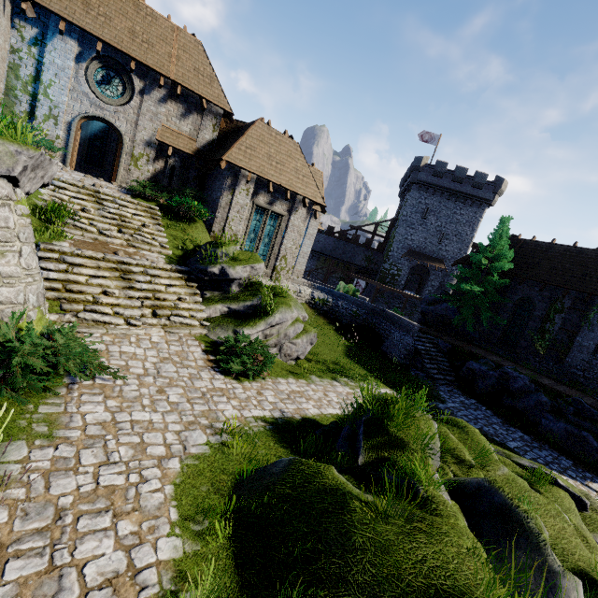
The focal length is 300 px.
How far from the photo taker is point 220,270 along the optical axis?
11.9 meters

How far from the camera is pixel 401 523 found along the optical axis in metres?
4.17

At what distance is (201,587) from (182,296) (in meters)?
8.75

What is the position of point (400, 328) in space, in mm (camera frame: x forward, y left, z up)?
(19891, -6744, -1958)

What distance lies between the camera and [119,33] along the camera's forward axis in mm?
13969

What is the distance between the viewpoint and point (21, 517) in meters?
3.59

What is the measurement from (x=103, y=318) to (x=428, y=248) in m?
40.1

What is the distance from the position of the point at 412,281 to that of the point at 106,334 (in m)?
47.3

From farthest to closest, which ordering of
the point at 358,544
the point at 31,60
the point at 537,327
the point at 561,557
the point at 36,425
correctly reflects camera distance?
the point at 537,327, the point at 31,60, the point at 561,557, the point at 36,425, the point at 358,544

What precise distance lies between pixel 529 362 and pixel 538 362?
0.53 metres

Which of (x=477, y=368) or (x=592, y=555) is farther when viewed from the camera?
(x=477, y=368)

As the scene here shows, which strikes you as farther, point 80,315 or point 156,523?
point 80,315

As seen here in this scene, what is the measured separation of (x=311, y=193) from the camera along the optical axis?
1866cm

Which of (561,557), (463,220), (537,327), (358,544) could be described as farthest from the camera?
(463,220)

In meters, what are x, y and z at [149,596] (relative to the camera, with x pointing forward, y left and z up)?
(3.27, 1.63, -3.25)

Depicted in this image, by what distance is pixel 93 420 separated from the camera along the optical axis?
544 cm

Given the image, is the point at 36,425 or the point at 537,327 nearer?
the point at 36,425

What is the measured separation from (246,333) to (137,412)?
4.98 metres

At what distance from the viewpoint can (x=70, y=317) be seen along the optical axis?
26.2 ft

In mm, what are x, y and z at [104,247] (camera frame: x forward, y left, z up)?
(10742, 6999, 1863)

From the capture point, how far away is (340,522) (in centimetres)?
411

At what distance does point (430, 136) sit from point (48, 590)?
48.4 meters

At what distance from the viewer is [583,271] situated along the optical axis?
2023cm
